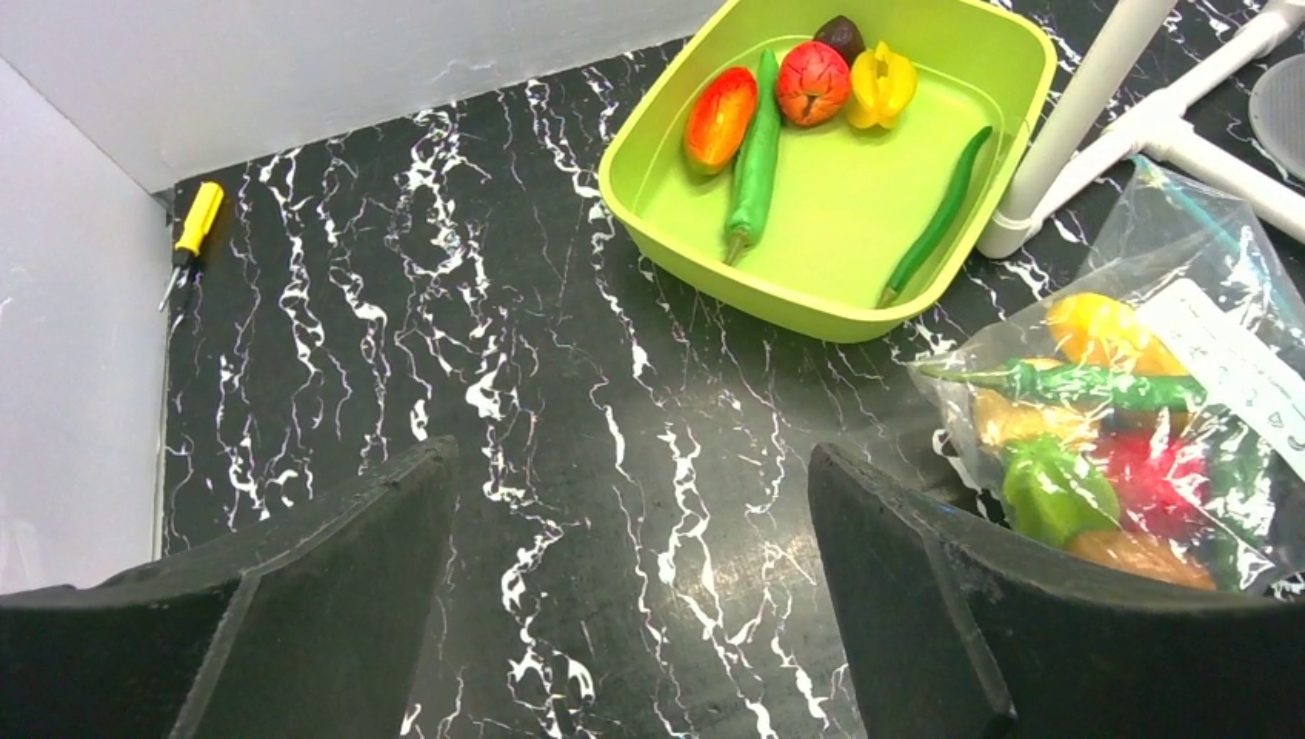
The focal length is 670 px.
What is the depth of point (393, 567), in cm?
11.3
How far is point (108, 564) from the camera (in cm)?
47.3
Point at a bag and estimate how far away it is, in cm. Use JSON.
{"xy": [1116, 399], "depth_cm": 38.0}
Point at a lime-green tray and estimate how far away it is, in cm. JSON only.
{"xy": [857, 177], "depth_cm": 58.8}
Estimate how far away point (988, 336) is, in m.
0.420
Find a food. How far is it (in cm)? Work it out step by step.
Position in the image: (722, 111)
Endpoints: (695, 106), (746, 131)
Size in pixels = √((746 − 695)² + (131 − 106)²) = 57 px
Real size ≈ 5.0 cm
Depth = focal length × real size / size in pixels = 670 × 5.0 / 57 = 58.8 cm
